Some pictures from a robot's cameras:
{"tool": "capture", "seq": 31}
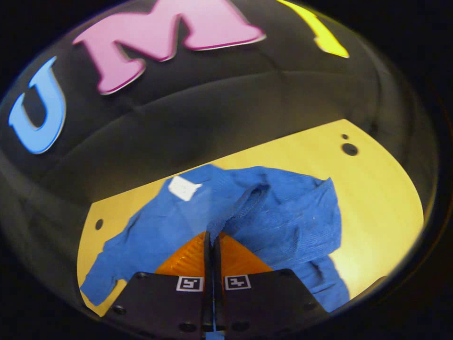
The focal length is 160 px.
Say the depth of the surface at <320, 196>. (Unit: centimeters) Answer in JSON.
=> {"result_cm": 25.2}
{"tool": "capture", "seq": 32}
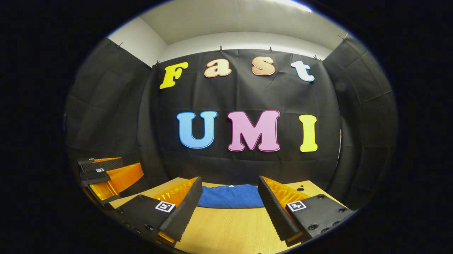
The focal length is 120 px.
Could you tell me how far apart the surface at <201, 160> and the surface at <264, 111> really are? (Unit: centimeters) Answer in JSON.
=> {"result_cm": 60.9}
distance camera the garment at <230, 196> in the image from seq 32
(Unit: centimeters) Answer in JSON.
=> {"result_cm": 58.1}
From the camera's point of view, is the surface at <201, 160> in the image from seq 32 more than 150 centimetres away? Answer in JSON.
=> {"result": false}
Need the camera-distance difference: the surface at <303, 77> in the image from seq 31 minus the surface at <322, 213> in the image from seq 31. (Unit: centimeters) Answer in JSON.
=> {"result_cm": 5.1}
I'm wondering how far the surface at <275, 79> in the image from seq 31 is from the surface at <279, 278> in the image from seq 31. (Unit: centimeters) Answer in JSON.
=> {"result_cm": 38.7}
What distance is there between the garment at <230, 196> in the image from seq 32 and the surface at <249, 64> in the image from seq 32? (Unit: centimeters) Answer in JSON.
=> {"result_cm": 113.6}
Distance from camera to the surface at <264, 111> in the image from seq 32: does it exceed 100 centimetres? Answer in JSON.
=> {"result": false}
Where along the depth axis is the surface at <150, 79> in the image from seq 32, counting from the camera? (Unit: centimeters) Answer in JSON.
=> {"result_cm": 84.6}
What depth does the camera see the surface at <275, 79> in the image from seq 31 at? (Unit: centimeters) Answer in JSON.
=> {"result_cm": 27.9}
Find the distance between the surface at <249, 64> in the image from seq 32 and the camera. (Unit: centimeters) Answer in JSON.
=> {"result_cm": 80.7}
